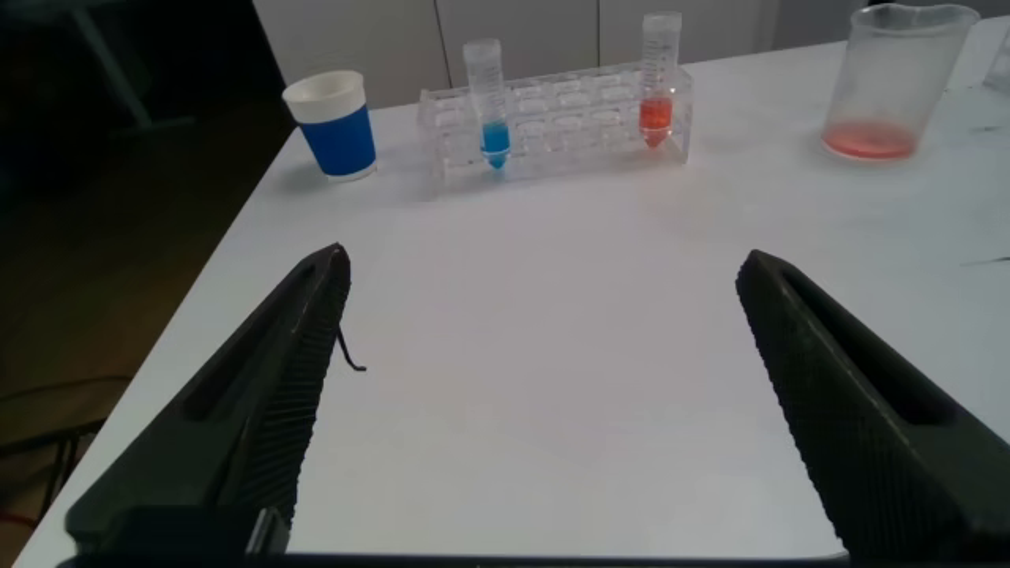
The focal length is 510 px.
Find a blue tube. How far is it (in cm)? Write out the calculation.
Location: (493, 117)
Edges: (480, 40), (494, 170)
Apparent size = sqrt((494 - 480)^2 + (170 - 40)^2) = 131 px
Physical size ≈ 11.1 cm
Depth = focal length * physical size / apparent size = 510 * 11.1 / 131 = 43.2 cm
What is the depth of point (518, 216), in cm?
43.4
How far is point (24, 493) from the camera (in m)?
1.207
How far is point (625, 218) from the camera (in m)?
0.413
